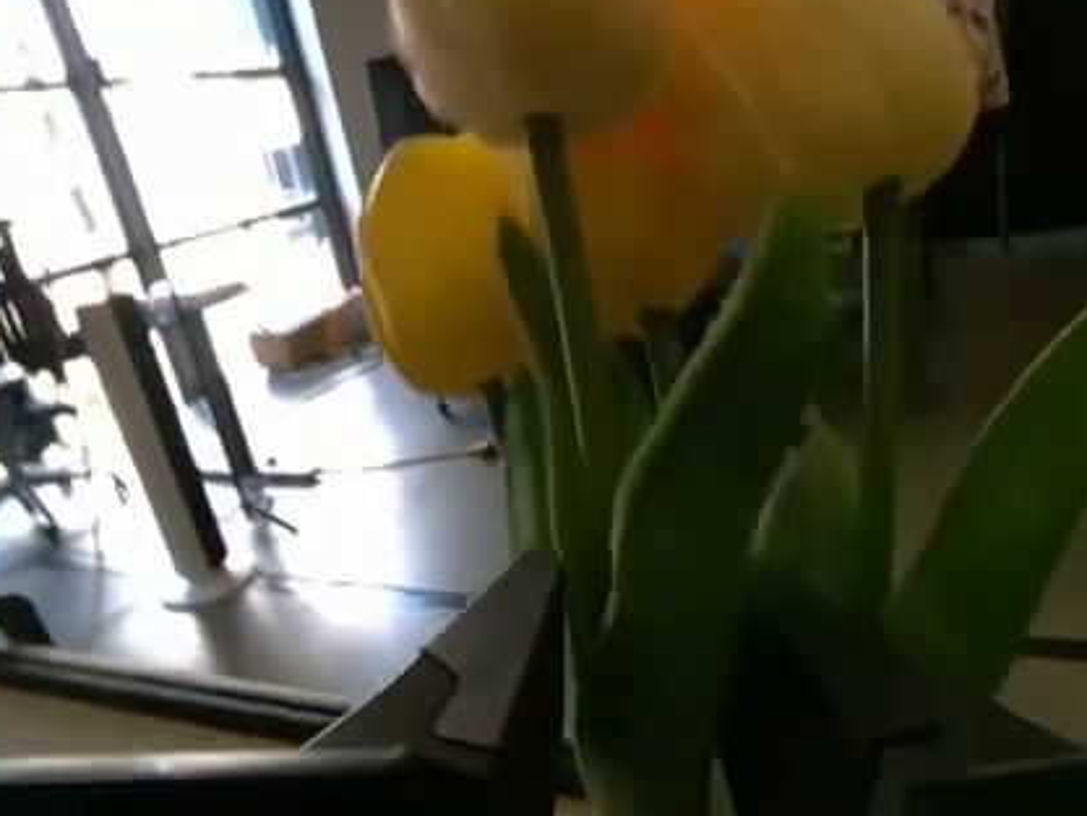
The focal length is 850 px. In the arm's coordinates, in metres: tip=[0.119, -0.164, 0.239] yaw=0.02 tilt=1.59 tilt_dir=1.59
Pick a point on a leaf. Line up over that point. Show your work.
Leaf: pixel (686, 567)
Where the gripper would land: (648, 579)
Offset right in the picture ≈ 0.004 m
Offset up in the picture ≈ -0.023 m
Picture right, in the arm's axes = (cos(yaw), sin(yaw)) = (cos(0.02), sin(0.02)) = (1.000, 0.020)
Picture up, in the arm's axes = (-sin(yaw), cos(yaw)) = (-0.020, 1.000)
Move = offset right × picture right + offset up × picture up = 0.004 × (1.000, 0.020) + (-0.023) × (-0.020, 1.000) = (0.004, -0.023) m
Goal = tip + move = (0.119, -0.164) + (0.004, -0.023) = (0.123, -0.187) m
Length of the move = √(0.004² + (-0.023)²) = 0.023 m
Lined up before the move (within 0.02 m)? 0.023 ≥ 0.02, so no
